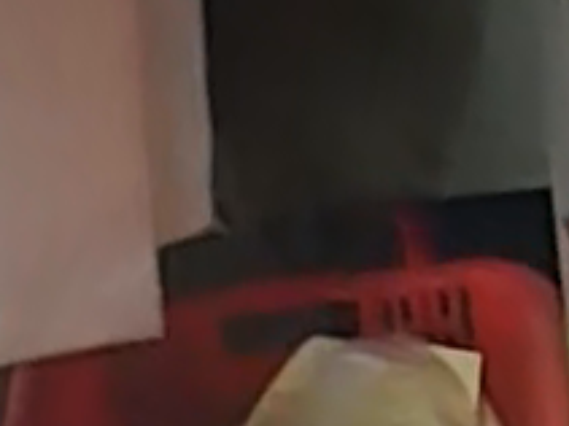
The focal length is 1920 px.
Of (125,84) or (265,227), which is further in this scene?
(265,227)

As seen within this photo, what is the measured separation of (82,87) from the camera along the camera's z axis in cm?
73.2

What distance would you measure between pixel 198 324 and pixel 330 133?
26.0 cm

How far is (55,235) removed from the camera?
0.72m

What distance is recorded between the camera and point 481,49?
4.675 feet

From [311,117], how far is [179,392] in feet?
0.94

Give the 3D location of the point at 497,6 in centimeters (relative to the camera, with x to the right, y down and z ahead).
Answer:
(15.4, -14.9, 139.4)

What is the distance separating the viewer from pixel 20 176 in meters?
0.71

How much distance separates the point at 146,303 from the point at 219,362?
571 millimetres

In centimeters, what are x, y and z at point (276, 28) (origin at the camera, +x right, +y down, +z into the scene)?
(-0.6, -13.8, 145.5)

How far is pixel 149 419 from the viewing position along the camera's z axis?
1.31 meters

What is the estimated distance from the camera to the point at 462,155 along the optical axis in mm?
1495

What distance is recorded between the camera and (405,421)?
116.2 centimetres

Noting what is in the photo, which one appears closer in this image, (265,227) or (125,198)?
(125,198)

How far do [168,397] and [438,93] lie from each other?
12.84 inches

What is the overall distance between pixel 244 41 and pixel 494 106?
196mm

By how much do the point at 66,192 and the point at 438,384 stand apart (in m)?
0.51

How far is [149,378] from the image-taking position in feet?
4.30

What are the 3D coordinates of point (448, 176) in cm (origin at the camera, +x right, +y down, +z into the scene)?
(12.9, -2.9, 150.6)

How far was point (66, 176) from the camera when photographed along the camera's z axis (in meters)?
0.72
